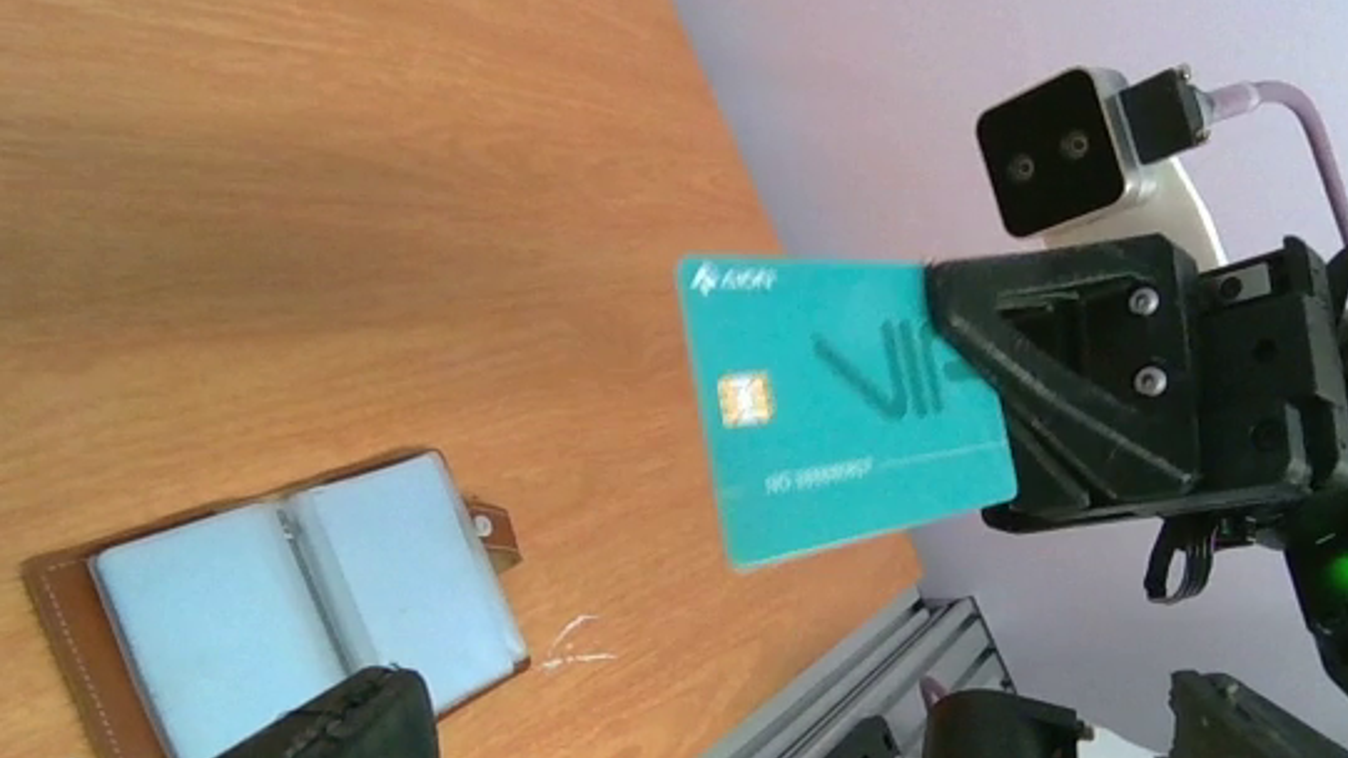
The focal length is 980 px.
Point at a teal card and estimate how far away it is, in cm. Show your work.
Location: (850, 427)
Endpoints: (817, 263), (875, 531)
Apparent span = √((875 - 817)² + (531 - 263)²) = 274 px
Actual span ≈ 5.1 cm
Distance from the camera = focal length · actual span / apparent span = 980 · 5.1 / 274 = 18.2 cm
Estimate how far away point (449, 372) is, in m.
0.453
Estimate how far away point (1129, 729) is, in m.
0.763
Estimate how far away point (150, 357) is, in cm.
34.4
